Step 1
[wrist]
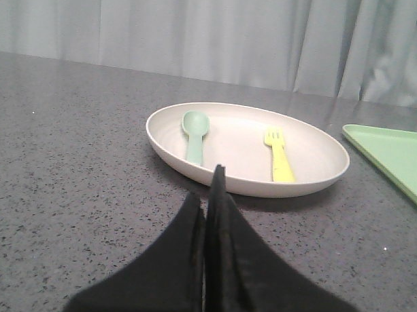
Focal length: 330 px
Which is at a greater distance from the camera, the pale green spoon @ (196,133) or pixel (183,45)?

pixel (183,45)

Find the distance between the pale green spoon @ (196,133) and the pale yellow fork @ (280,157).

10.4 cm

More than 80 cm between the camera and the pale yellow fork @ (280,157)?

nope

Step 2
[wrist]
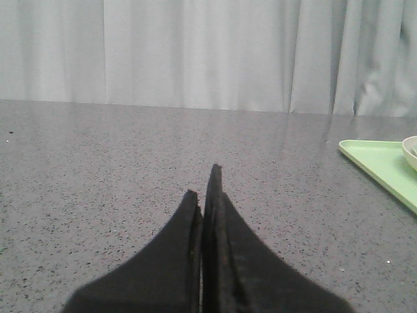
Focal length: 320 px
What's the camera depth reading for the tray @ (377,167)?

46.1 cm

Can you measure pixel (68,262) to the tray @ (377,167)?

41.3 cm

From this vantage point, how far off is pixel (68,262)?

24.5 cm

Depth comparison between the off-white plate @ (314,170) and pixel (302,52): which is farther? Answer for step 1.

pixel (302,52)

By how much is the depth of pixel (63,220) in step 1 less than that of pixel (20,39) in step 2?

47.1 cm

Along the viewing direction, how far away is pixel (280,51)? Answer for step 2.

74.7 cm

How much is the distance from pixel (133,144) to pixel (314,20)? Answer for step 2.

49.9 cm

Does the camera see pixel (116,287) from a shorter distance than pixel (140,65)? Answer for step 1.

yep

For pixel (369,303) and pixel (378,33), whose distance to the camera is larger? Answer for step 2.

pixel (378,33)

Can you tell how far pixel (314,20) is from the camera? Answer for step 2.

72.1 cm

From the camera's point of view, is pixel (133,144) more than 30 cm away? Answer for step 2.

yep

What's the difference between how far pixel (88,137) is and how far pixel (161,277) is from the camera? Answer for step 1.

31.6 cm

